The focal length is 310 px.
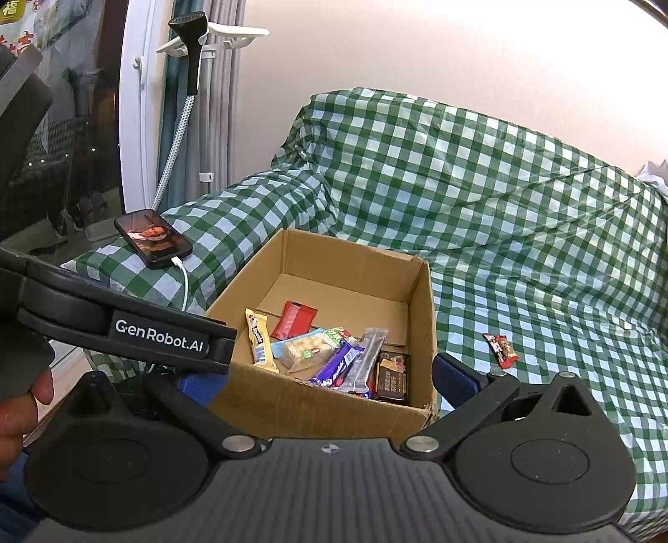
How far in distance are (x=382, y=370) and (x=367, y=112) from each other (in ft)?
2.261

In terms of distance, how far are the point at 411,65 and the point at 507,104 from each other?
325mm

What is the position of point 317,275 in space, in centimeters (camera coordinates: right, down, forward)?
(-2.7, -1.0, 62.8)

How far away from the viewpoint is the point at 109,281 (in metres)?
0.344

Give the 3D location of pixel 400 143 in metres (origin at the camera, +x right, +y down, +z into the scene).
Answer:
(0.188, -0.370, 0.775)

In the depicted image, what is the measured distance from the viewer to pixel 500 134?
688mm

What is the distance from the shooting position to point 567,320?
65.0 centimetres

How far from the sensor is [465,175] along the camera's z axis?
743 mm

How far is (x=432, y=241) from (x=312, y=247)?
36.0 centimetres

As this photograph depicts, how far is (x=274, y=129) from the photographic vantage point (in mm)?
1054

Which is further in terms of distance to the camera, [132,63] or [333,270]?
[132,63]

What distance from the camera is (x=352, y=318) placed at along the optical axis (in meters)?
0.555

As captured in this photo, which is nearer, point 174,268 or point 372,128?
point 174,268

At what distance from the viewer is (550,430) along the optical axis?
0.052 m

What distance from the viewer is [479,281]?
29.97 inches

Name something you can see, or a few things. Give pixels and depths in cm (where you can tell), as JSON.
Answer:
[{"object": "garment steamer", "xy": [190, 54], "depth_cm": 64.5}, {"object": "open cardboard box", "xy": [424, 301]}, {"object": "red pack", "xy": [293, 320], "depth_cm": 50.7}, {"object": "phone", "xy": [153, 244], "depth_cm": 39.8}, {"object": "dark chocolate pack", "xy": [393, 376], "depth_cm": 42.3}, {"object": "silver stick", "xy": [365, 361], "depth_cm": 43.7}]

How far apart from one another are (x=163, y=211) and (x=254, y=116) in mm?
495

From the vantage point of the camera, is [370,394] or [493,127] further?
[493,127]
